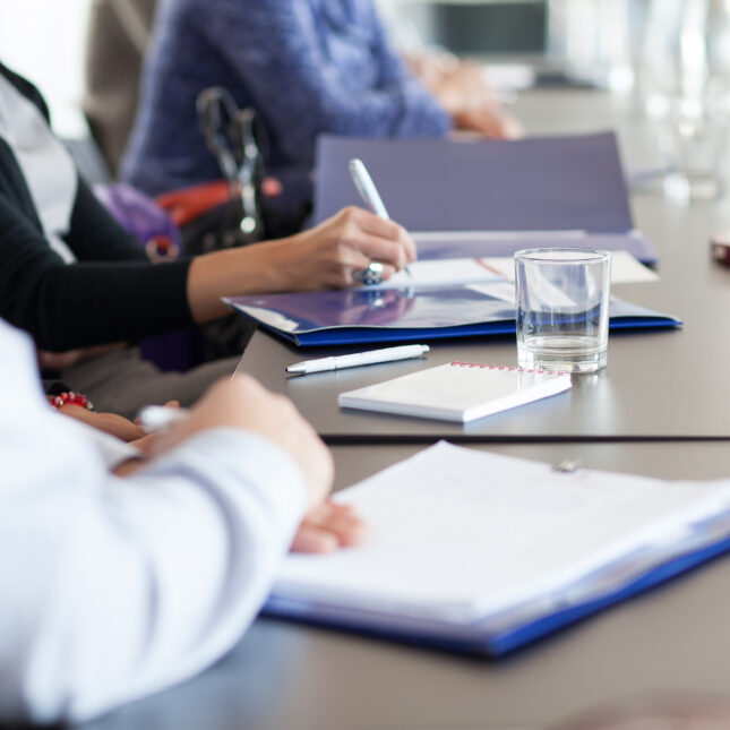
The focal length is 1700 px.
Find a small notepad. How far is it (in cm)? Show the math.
Location: (456, 392)
Edges: (338, 401), (569, 383)
Size in the image = sqrt((569 - 338)**2 + (401 - 383)**2) = 232 px
Real size ~ 16.0 cm
Distance from the camera = focal length * real size / size in the image = 1700 * 16.0 / 232 = 117.2 cm
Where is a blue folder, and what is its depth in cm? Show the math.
Location: (404, 314)
Edges: (224, 300), (679, 320)
Size in the image = sqrt((679 - 224)**2 + (320 - 300)**2) = 455 px
Real size ~ 36.6 cm
Distance from the camera = focal length * real size / size in the image = 1700 * 36.6 / 455 = 136.7 cm
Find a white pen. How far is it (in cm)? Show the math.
Location: (358, 359)
Edges: (286, 370), (429, 349)
Size in the image = sqrt((429 - 286)**2 + (370 - 349)**2) = 145 px
Real size ~ 10.7 cm
Distance from the camera = focal length * real size / size in the image = 1700 * 10.7 / 145 = 125.4 cm
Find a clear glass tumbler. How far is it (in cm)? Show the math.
Location: (563, 308)
Edges: (560, 248), (564, 371)
Size in the image = sqrt((564 - 560)**2 + (371 - 248)**2) = 123 px
Real size ~ 9.1 cm
Distance from the camera = focal length * real size / size in the image = 1700 * 9.1 / 123 = 125.8 cm
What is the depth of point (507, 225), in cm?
184.7
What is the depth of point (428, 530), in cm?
95.0
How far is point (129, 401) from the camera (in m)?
1.632
